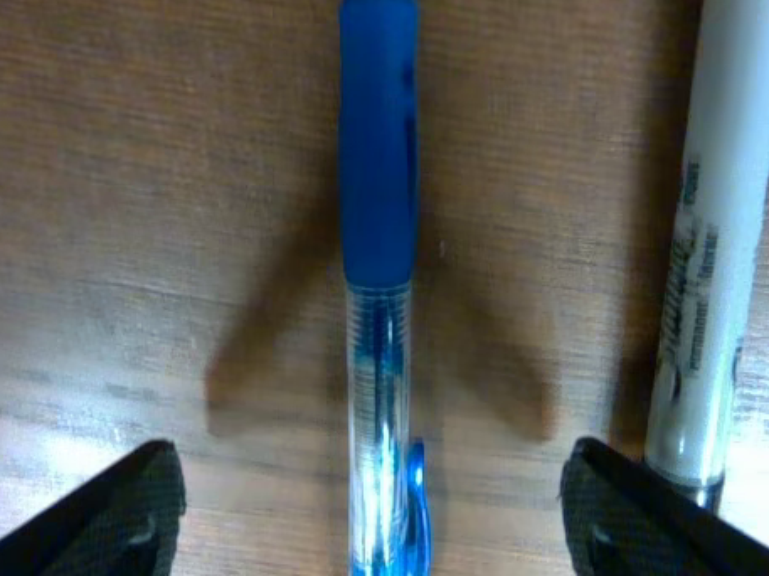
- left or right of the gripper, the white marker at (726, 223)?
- Right
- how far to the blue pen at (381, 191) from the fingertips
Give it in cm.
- About 4.9 cm
